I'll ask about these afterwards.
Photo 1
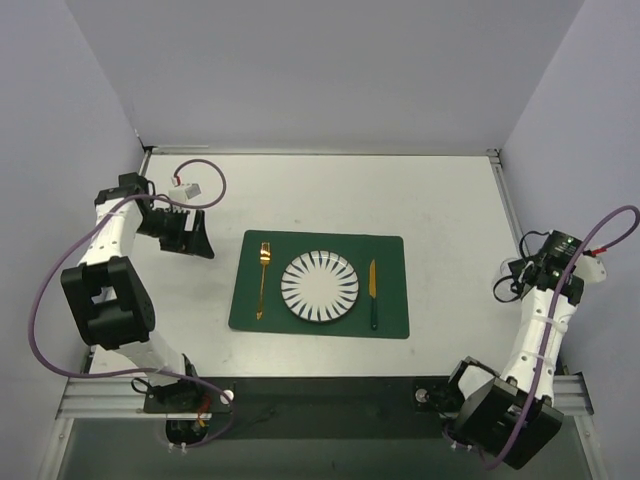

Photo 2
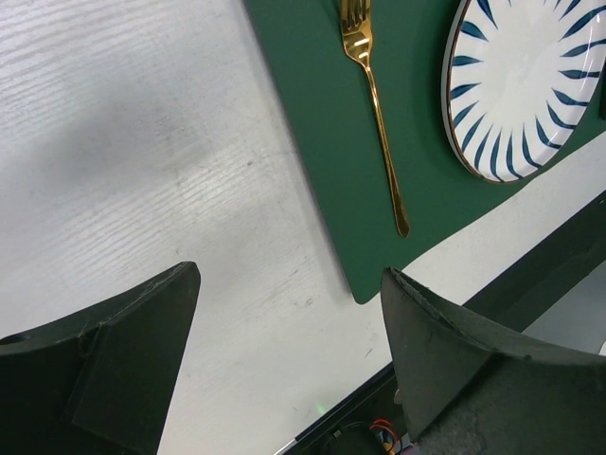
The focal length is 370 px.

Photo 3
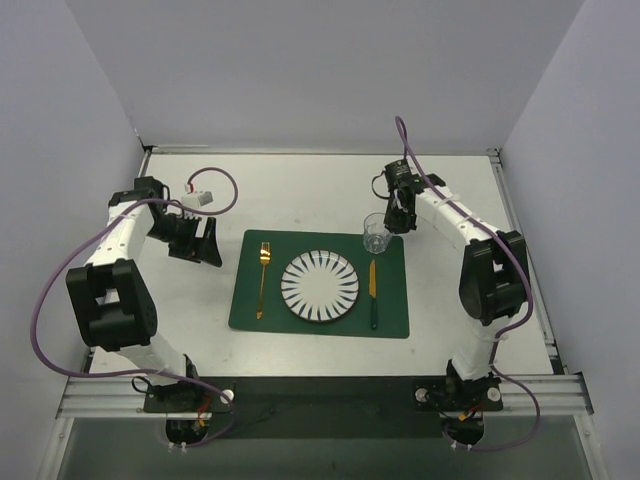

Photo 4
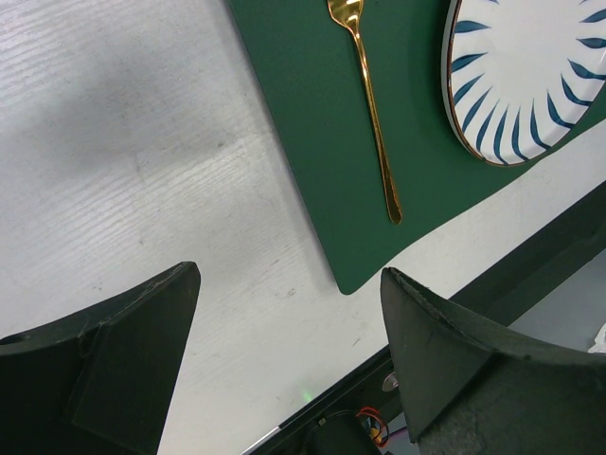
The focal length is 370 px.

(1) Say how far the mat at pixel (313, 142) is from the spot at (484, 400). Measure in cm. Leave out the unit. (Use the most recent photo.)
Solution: 19.7
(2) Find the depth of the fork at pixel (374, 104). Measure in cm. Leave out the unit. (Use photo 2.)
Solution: 26.7
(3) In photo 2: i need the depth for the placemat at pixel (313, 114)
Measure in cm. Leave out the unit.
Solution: 25.0
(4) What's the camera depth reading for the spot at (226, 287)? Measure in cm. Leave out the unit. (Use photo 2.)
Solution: 27.0
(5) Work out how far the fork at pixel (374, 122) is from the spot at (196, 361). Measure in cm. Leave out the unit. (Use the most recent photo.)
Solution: 21.6
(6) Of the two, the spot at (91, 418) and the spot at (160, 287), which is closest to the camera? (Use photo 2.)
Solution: spot at (91, 418)
